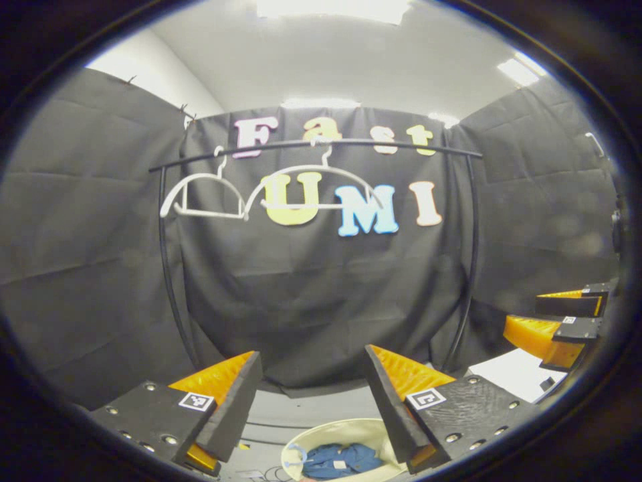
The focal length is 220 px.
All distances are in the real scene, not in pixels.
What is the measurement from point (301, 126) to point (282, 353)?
156.0cm

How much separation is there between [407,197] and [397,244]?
1.007ft

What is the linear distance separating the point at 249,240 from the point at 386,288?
78.6 centimetres

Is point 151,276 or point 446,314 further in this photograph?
point 446,314

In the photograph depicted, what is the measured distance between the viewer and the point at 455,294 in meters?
1.090

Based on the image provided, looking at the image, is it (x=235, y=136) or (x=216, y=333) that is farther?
(x=235, y=136)

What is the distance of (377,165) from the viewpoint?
44.40 inches

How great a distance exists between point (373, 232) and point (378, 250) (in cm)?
11.1

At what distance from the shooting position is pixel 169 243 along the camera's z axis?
3.104 ft

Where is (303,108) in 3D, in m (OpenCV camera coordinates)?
(-0.103, -1.038, 1.213)

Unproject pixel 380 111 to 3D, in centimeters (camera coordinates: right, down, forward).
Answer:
(40.9, -97.2, 113.4)

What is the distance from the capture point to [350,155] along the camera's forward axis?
44.64 inches

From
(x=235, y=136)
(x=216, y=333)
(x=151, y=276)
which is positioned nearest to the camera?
(x=151, y=276)

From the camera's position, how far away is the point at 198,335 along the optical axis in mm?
938

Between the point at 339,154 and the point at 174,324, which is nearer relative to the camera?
the point at 174,324

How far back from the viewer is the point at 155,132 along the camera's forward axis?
842 mm

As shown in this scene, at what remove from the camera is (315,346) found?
1.031m

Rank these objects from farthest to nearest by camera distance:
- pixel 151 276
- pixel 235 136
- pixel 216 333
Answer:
1. pixel 235 136
2. pixel 216 333
3. pixel 151 276

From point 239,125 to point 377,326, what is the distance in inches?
65.59

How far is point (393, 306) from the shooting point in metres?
1.095

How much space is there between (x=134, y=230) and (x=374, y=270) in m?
1.269

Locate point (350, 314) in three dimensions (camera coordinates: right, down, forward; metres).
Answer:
(0.163, 0.443, 1.075)

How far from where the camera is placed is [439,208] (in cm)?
110.1
